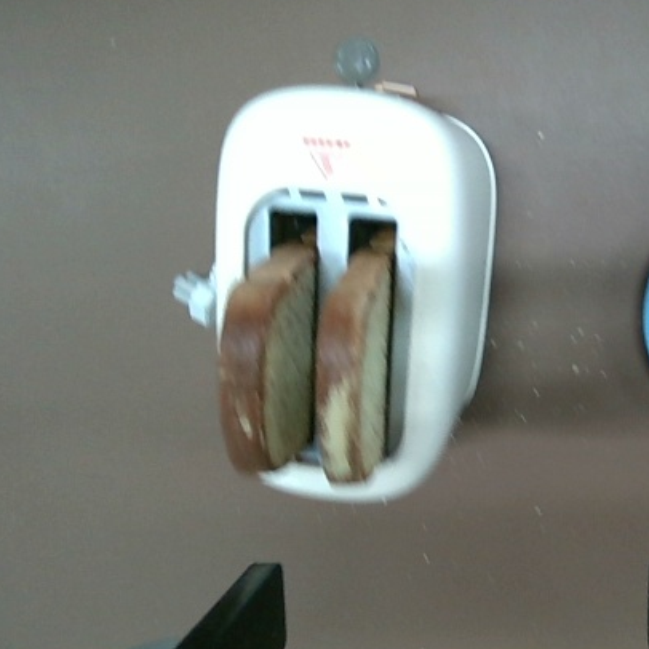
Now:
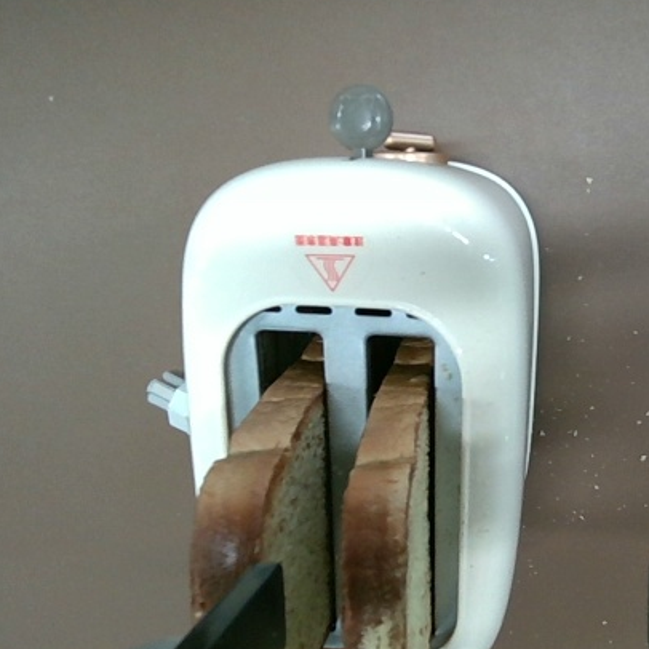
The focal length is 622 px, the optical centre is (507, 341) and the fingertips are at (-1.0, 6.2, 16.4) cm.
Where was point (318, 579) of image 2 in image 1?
[303, 398]
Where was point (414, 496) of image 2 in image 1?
[373, 317]
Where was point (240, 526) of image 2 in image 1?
[253, 318]
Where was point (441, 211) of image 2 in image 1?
[407, 126]
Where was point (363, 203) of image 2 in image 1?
[352, 116]
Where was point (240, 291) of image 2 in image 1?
[260, 176]
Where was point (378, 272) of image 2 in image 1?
[359, 167]
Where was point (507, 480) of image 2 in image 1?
[448, 332]
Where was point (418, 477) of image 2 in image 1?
[377, 311]
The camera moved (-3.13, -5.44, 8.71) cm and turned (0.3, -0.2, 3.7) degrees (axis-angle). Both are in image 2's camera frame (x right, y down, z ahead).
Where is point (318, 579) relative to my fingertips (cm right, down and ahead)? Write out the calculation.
Same point in image 1: (303, 398)
Lens distortion: small
Corrected for the turn = (303, 398) rotated by (-0.3, 0.2, -3.7) degrees = (309, 414)
Shift in y = 414 - 579 = -165 px
Pixels from centre = 414 - 341 = 73 px
Depth = (focal length * move down - pixels from centre * move ahead) / shift = (622 * (-5.44) - 73 * 8.71) / (-165) = (-3383.68 - 635.83) / (-165) = -4019.51 / (-165) = 24.4 cm
Right of the camera = (x - centre x) * depth / focal length = (318 - 507) * 24.4 / 622 = -7.4 cm
Down from the camera = (y - centre y) * depth / focal length = (579 - 341) * 24.4 / 622 = 9.3 cm
Offset = (right, down, depth) - fingertips = (-7.4, 9.3, 24.4) - (-1.0, 6.2, 16.4) = (-6.4, 3.1, 8.0) cm
Between the fingers? no
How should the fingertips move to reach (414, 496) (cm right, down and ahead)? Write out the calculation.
Same point in image 1: (373, 317)
Lens distortion: small
Corrected for the turn = (373, 317) rotated by (-0.3, 0.2, -3.7) degrees = (374, 329)
Shift in y = 329 - 496 = -167 px
Pixels from centre = 329 - 341 = -12 px
Depth = (focal length * move down - pixels from centre * move ahead) / shift = (622 * (-5.44) - (-12) * 8.71) / (-167) = (-3383.68 - (-104.52)) / (-167) = -3279.16 / (-167) = 19.6 cm
Right of the camera = (x - centre x) * depth / focal length = (414 - 507) * 19.6 / 622 = -2.9 cm
Down from the camera = (y - centre y) * depth / focal length = (496 - 341) * 19.6 / 622 = 4.9 cm
Offset = (right, down, depth) - fingertips = (-2.9, 4.9, 19.6) - (-1.0, 6.2, 16.4) = (-1.9, -1.3, 3.2) cm
Between the fingers? no
